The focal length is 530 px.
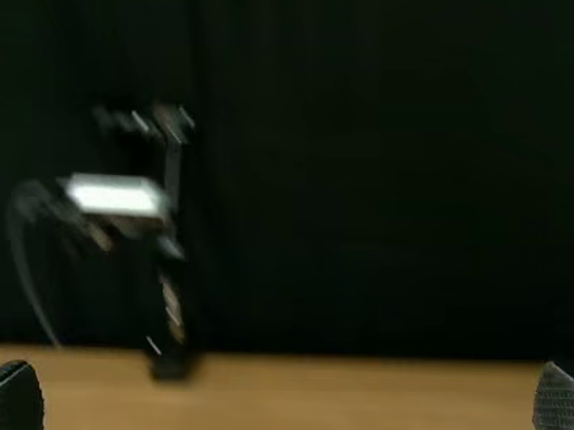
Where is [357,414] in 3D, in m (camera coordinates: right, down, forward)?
(0.077, 0.219, 0.583)

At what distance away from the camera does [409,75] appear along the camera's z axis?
58.3 centimetres

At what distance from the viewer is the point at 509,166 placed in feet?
2.007

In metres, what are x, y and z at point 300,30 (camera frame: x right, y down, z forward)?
(0.015, -0.203, 0.572)

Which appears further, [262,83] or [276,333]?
[276,333]

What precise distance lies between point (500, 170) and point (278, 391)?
36.5 centimetres

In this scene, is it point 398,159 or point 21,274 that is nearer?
point 398,159

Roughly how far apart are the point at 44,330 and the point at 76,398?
204mm

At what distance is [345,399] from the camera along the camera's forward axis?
0.603 m

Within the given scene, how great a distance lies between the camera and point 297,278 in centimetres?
71.0

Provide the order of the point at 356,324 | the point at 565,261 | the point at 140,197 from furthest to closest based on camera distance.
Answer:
1. the point at 356,324
2. the point at 565,261
3. the point at 140,197

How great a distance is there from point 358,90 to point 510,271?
303 millimetres

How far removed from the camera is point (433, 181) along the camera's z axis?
630 mm

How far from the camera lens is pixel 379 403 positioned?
0.596 m

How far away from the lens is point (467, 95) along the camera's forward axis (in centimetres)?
58.5

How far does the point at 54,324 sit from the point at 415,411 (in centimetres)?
51.9

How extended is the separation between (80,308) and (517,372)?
0.585 meters

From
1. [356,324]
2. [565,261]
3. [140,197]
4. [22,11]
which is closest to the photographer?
[140,197]

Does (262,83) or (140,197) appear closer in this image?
(140,197)

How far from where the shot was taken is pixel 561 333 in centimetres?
69.8

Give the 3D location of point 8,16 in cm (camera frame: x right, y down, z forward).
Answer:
(-31.9, -22.8, 59.0)

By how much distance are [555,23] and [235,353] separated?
586 millimetres

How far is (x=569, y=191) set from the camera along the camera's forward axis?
0.615 m
